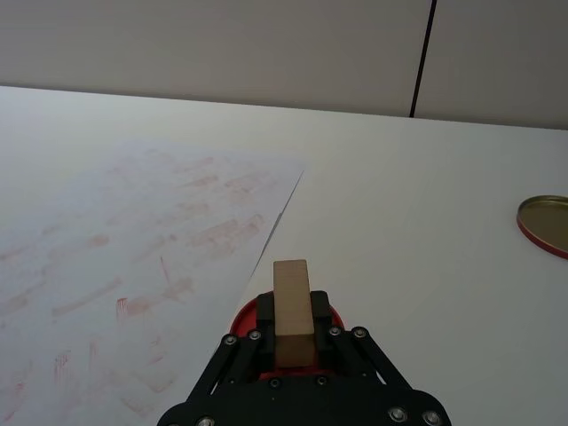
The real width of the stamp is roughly 18 millimeters.
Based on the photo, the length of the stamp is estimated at 51 millimeters.
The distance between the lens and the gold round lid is 252 millimeters.
